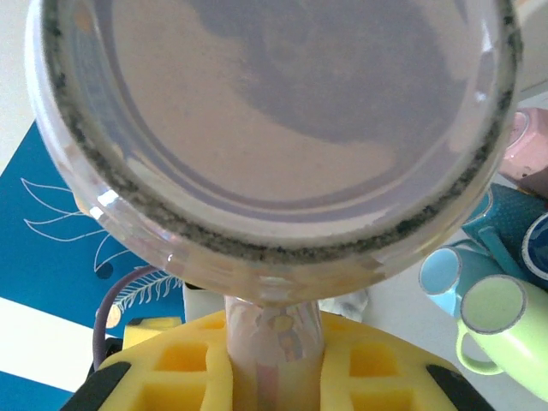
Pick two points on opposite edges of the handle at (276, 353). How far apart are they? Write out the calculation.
Real span ≈ 1.8 cm
Edges: (229, 353), (322, 353)
Span in pixels = 322 − 229 = 93 px
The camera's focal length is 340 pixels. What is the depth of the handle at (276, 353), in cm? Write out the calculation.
Depth = focal length × real span / span in pixels = 340 × 1.8 / 93 = 6.6 cm
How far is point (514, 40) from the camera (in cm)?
6.5
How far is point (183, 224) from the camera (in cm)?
5.3
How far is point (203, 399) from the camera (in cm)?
5.8
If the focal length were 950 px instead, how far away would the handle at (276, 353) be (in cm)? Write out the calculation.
Depth = focal length × real span / span in pixels = 950 × 1.8 / 93 = 18.4 cm
